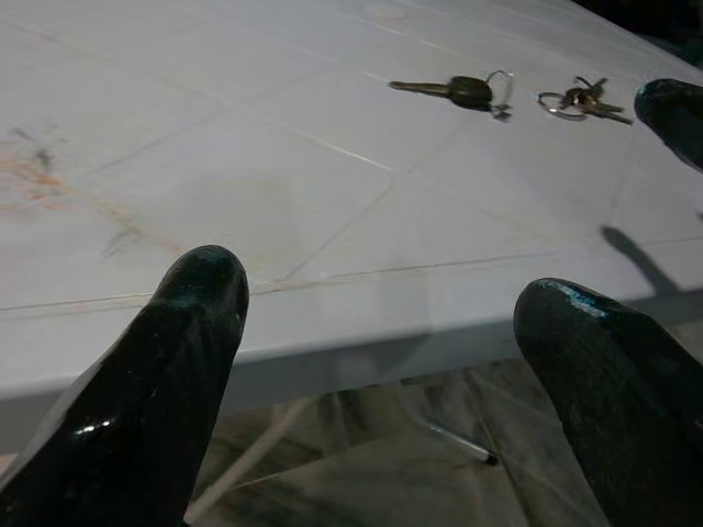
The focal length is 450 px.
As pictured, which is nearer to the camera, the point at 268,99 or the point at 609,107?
the point at 268,99

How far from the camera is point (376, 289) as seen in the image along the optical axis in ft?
0.625

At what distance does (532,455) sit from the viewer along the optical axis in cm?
91.3

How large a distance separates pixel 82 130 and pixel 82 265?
9.4cm

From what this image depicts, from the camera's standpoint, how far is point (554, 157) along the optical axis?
29.9 centimetres

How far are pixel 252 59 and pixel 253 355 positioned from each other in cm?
24.7

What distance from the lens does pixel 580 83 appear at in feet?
1.328

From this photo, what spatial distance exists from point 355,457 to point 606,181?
723 mm

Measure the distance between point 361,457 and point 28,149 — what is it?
0.788 metres

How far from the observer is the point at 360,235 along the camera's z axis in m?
0.211

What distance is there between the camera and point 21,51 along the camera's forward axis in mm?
270

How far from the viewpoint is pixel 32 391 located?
0.452ft

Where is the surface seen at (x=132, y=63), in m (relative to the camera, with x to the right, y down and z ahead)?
(-0.145, -0.132, 0.285)

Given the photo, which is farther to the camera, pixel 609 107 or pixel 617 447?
pixel 609 107

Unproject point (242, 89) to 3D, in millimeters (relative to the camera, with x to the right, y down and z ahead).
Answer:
(-74, -115, 287)

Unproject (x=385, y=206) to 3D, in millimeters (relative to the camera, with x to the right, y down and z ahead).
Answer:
(15, -31, 229)

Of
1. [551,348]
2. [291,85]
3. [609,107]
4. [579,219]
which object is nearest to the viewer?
[551,348]

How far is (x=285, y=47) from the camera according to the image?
1.138 ft

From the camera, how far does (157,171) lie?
0.216 meters

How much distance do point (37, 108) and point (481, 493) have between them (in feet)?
2.948

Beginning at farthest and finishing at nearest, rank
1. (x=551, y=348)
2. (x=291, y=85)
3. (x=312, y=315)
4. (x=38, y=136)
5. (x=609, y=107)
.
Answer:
(x=609, y=107) → (x=291, y=85) → (x=38, y=136) → (x=312, y=315) → (x=551, y=348)

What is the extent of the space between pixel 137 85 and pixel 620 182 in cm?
31.0
